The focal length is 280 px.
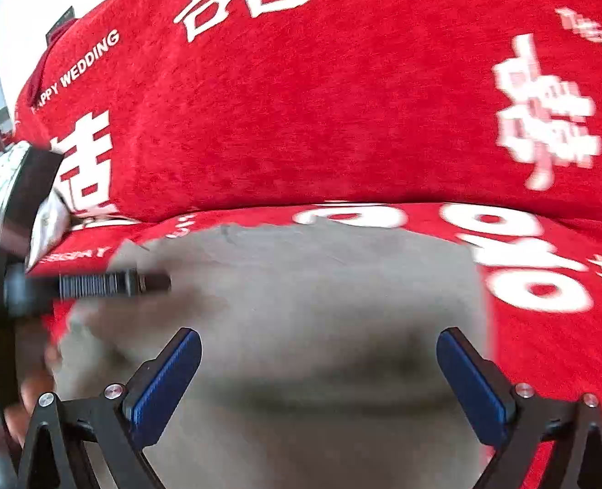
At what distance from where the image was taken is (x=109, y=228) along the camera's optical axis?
0.53 meters

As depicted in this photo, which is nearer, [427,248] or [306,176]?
[427,248]

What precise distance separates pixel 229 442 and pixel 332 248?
20.9cm

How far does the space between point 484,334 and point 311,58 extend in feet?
1.09

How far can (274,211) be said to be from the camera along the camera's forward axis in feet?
1.36

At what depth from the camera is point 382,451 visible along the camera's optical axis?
0.12m

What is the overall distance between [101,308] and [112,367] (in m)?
0.08

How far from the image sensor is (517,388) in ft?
0.19

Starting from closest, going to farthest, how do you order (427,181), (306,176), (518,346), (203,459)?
(203,459) < (518,346) < (427,181) < (306,176)

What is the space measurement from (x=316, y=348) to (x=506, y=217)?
1.005 ft

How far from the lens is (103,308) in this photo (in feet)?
0.82

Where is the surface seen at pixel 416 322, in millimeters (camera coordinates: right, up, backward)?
(87, -59, -195)

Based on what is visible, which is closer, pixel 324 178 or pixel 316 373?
pixel 316 373

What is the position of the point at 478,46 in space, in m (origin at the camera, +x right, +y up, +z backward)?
(0.208, 0.243, -0.225)

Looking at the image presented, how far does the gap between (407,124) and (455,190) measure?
11.0 cm

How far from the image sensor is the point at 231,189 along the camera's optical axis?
0.41 metres

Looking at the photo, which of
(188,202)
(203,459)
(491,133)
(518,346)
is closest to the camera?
(203,459)

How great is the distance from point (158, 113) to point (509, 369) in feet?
1.75

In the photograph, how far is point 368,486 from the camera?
0.359 ft

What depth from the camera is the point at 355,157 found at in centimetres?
33.1

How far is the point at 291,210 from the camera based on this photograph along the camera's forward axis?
1.335 feet

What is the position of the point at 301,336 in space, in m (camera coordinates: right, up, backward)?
(0.000, -0.070, -0.208)

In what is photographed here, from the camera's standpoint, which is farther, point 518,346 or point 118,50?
point 118,50
